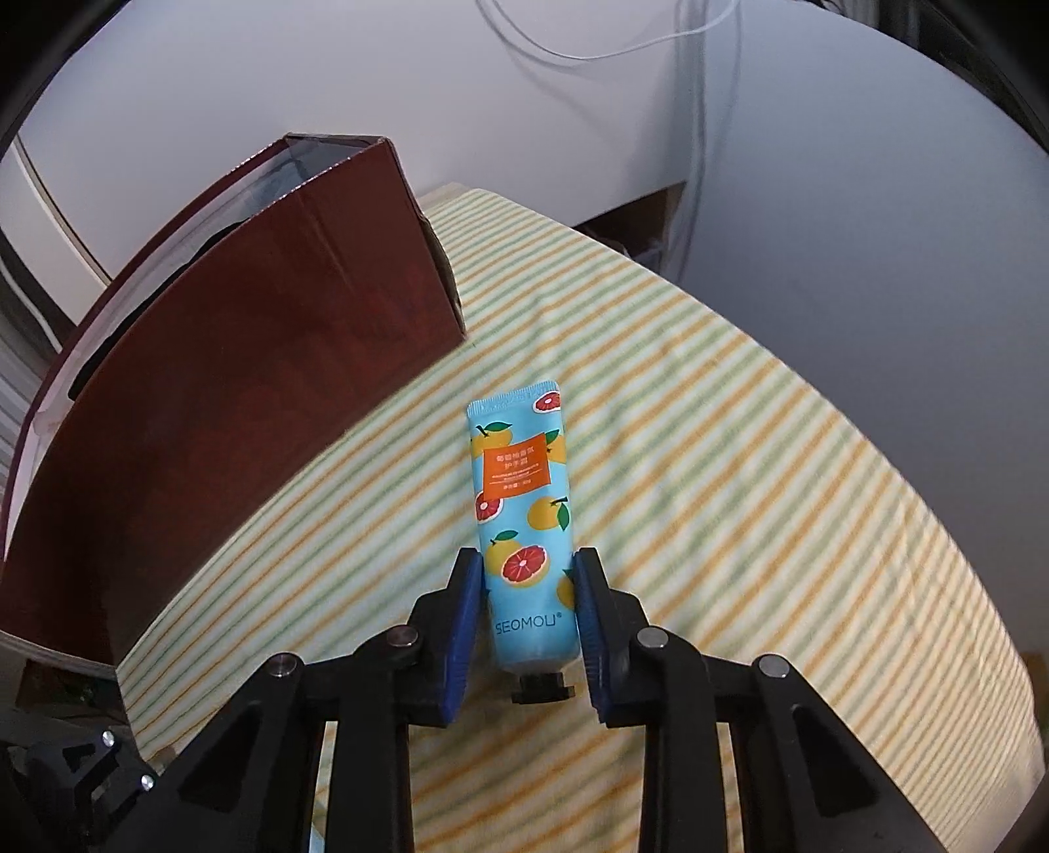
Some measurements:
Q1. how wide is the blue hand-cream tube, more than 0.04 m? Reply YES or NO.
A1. NO

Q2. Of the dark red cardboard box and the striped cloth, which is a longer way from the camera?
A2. Probably the striped cloth.

